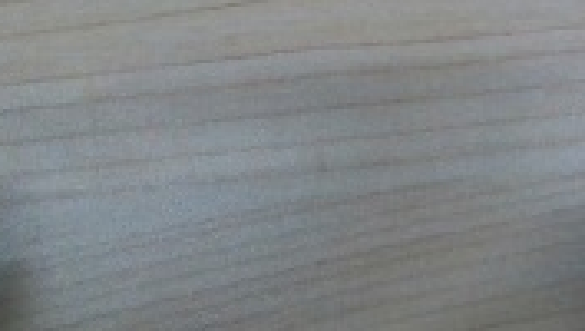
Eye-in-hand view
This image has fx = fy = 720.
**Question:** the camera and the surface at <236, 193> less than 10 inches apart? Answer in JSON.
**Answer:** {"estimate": true}

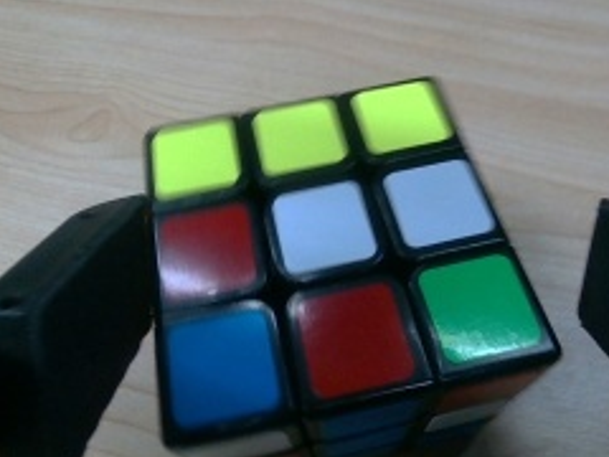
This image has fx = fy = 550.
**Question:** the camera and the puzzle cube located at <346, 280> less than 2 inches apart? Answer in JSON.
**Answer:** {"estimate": false}

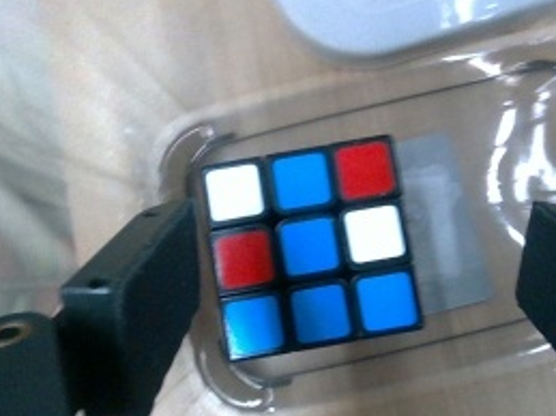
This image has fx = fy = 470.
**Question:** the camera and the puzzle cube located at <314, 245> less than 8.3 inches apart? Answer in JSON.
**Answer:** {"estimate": true}

